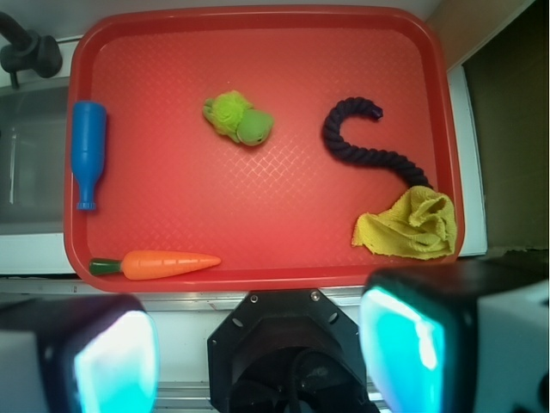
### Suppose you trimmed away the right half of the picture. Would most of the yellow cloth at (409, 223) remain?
no

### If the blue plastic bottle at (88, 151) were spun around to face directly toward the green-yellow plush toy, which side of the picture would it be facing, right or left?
right

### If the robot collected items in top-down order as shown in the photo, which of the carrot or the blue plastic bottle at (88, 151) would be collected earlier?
the blue plastic bottle

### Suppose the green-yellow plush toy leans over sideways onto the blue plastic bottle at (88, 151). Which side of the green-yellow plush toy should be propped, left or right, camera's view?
left

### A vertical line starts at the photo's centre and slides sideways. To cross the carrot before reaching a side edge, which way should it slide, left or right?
left

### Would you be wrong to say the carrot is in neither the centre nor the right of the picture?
no

